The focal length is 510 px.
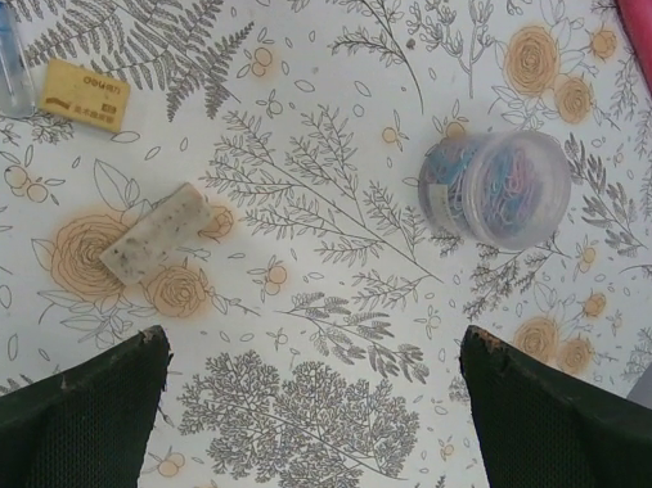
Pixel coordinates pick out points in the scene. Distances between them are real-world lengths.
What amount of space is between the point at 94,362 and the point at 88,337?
0.145 metres

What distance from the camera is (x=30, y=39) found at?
21.3 cm

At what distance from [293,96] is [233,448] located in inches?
7.62

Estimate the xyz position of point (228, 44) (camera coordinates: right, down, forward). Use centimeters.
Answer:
(-4.6, -9.4, 24.2)

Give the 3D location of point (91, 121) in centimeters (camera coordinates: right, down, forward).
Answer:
(-10.0, -5.2, 21.6)

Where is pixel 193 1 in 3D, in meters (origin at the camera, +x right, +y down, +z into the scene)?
(-0.060, -0.110, 0.234)

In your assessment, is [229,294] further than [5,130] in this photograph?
Yes

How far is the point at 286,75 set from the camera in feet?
0.834

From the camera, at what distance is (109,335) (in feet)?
0.801

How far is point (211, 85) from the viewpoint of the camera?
24.3 cm

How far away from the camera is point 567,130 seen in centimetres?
32.2

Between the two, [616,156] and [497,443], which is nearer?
[497,443]

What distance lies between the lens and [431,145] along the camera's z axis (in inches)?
11.41

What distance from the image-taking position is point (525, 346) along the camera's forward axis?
1.118 ft

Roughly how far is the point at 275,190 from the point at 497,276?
155 mm

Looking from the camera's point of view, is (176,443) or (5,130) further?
(176,443)

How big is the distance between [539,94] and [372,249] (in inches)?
5.53

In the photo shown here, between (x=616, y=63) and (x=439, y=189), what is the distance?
0.162 meters

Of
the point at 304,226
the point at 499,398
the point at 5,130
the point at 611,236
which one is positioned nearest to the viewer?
the point at 499,398

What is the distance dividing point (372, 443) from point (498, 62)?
0.789 feet

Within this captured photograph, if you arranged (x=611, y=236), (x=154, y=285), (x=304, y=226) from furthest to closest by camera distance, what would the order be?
(x=611, y=236)
(x=304, y=226)
(x=154, y=285)

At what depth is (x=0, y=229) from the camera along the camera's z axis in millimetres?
220

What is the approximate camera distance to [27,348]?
0.232m
